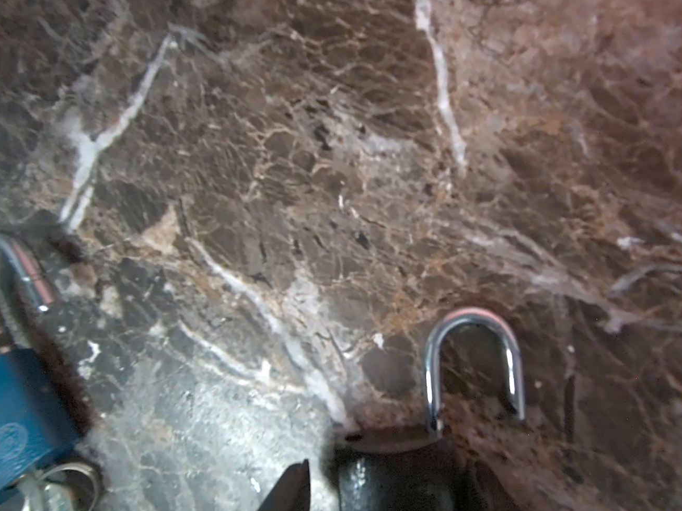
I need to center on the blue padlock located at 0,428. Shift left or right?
left
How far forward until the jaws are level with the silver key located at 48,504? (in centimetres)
0.9 centimetres
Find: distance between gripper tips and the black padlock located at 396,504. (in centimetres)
0.7 centimetres
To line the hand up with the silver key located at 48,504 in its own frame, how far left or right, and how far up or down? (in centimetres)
left by 10.5 centimetres and down by 2.1 centimetres
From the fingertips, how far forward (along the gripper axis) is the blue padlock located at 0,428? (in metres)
0.017 metres
